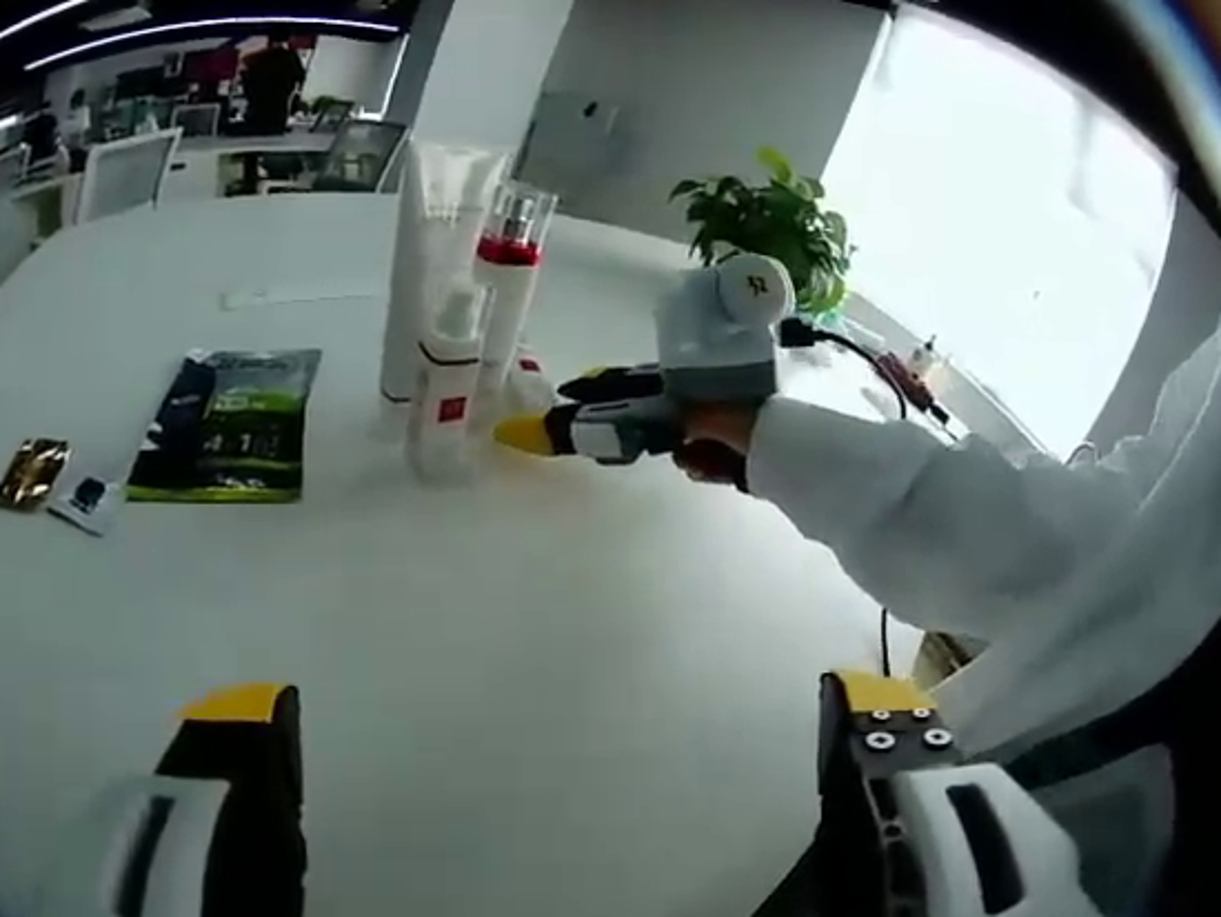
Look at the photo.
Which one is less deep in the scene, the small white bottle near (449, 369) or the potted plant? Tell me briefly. Should be the small white bottle.
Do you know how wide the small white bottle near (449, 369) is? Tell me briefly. Around 30 mm across.
